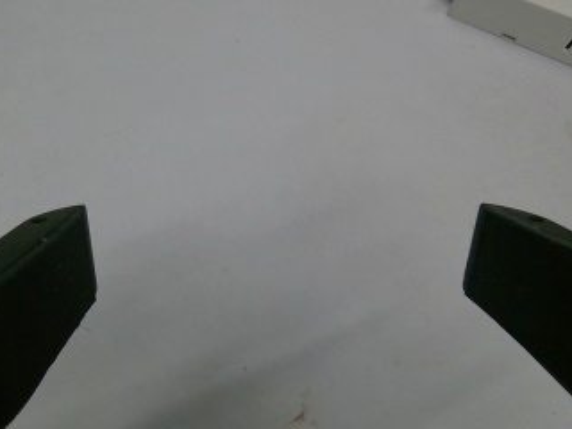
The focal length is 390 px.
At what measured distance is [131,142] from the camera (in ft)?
0.544

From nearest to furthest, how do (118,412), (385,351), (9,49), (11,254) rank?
(11,254)
(118,412)
(385,351)
(9,49)

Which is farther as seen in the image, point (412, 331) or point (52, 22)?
point (52, 22)

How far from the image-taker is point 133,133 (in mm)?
168

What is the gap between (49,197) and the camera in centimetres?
14.7

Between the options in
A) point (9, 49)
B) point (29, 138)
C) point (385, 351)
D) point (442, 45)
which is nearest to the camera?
point (385, 351)

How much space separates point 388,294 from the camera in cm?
14.8

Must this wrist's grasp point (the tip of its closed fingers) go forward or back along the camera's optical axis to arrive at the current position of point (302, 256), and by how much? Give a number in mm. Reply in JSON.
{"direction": "forward", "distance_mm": 38}

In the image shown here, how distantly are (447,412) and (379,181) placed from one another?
9.1cm

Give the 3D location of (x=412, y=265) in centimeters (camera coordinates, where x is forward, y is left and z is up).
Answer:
(15.6, -4.9, -2.0)

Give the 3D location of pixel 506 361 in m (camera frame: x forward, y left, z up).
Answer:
(0.142, -0.077, -0.052)

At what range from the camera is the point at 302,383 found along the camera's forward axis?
12.8 centimetres

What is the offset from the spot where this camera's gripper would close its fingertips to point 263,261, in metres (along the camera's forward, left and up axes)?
(0.034, 0.009, -0.012)

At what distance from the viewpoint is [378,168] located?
17.8 centimetres

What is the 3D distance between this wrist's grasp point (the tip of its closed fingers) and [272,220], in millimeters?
44

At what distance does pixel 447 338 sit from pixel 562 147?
0.125m

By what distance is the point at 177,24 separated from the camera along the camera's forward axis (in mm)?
213

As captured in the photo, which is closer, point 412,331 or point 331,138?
point 412,331

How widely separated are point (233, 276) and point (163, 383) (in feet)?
0.141

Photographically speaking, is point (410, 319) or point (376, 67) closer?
point (410, 319)

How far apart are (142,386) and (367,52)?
19.9cm

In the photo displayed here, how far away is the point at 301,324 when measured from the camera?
13.7 centimetres

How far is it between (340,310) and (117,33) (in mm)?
184

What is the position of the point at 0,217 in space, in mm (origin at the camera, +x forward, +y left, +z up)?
(140, 110, -1)

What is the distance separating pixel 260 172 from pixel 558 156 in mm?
147

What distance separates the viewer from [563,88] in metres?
0.228

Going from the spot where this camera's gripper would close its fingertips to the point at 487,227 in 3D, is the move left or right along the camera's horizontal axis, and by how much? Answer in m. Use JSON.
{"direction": "right", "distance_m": 0.044}
